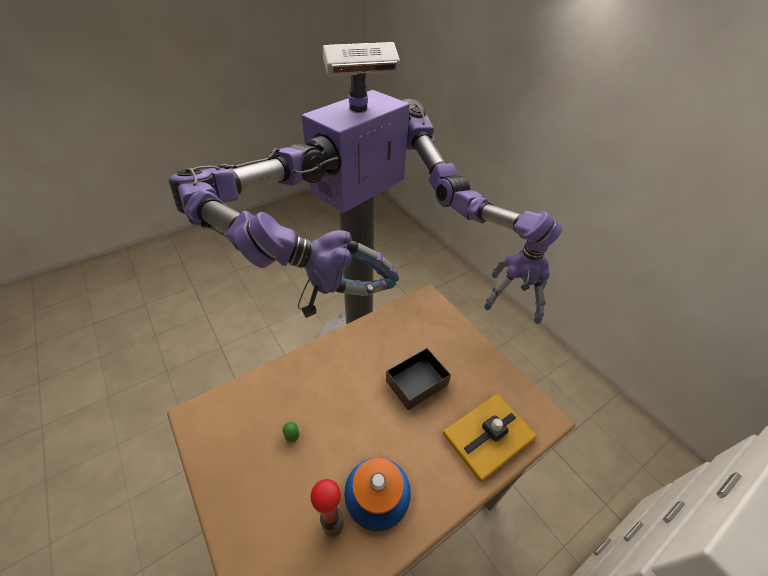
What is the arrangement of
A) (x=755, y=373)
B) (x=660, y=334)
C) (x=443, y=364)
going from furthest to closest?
(x=660, y=334)
(x=755, y=373)
(x=443, y=364)

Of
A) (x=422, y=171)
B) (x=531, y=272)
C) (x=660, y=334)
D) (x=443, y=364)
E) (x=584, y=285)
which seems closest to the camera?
(x=531, y=272)

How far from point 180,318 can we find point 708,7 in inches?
113.04

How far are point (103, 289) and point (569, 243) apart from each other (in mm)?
2950

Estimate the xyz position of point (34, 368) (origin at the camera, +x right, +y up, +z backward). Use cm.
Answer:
(-196.6, -45.3, -217.1)

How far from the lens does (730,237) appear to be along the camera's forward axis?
147.2cm

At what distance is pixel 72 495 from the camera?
1733 mm

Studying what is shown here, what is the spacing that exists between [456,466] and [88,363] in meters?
2.21

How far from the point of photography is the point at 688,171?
150.3cm

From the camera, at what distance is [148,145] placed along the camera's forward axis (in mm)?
2576

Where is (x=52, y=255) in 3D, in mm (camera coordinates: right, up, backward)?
(-2284, 224, -2659)

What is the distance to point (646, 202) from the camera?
5.498 feet

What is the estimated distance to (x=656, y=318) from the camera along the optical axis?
1.84 m

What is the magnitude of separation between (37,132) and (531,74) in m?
2.74

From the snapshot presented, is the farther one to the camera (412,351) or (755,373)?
(755,373)

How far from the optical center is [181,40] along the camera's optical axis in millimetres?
2332

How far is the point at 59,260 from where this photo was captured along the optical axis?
8.870ft

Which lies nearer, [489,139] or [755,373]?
[755,373]

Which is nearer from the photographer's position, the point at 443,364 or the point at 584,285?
the point at 443,364

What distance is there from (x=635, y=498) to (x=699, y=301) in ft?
3.12

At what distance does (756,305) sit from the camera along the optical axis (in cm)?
148.6

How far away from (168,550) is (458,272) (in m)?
2.24

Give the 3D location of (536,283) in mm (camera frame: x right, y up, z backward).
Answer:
(455, 13, -1151)
